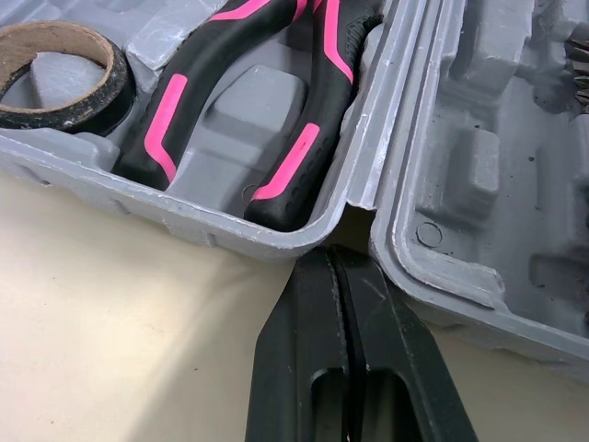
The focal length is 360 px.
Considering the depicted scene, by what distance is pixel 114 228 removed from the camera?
0.102 metres

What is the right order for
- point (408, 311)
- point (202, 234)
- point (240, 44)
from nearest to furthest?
1. point (408, 311)
2. point (202, 234)
3. point (240, 44)

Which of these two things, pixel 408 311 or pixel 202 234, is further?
pixel 202 234

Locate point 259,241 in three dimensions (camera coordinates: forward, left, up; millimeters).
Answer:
(75, 8, -4)

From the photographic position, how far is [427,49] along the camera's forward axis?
0.367ft

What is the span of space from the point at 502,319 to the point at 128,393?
0.086m

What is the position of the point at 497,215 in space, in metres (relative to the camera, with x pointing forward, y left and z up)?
(0.109, -0.060, 0.002)

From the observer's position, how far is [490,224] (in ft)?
0.352

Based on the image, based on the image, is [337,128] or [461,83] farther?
[461,83]

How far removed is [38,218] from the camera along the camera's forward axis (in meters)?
0.102

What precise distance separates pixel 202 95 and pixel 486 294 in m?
0.087

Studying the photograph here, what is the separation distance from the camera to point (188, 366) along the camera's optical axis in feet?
0.294

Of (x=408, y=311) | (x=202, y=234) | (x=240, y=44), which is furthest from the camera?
(x=240, y=44)

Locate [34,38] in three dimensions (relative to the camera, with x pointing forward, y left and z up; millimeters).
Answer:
(105, 78, 54)

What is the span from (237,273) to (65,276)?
0.046 metres

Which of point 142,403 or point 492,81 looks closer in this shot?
point 142,403

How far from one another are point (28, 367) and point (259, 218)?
67 millimetres

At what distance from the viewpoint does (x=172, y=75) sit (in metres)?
0.097

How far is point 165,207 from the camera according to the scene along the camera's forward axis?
77 millimetres

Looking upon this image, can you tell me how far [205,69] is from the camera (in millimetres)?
101

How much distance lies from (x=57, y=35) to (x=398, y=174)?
10.6cm

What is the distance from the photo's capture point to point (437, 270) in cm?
7.6

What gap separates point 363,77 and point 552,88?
76 mm
